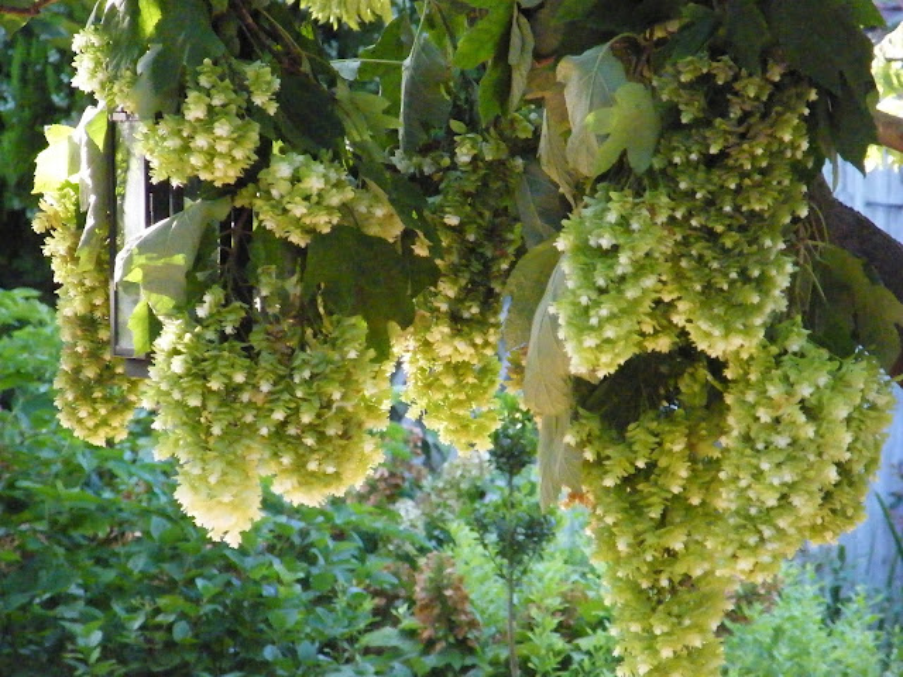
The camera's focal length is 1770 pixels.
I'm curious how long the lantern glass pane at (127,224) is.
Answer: 0.6 ft
